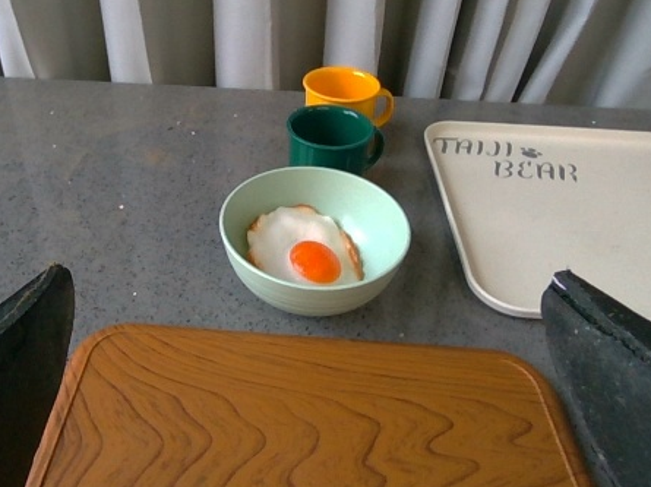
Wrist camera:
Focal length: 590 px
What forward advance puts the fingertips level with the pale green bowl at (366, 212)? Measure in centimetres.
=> about 28.2 centimetres
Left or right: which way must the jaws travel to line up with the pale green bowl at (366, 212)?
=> right
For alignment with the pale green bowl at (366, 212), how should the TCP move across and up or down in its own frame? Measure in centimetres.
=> right: 7.8 centimetres, down: 18.1 centimetres
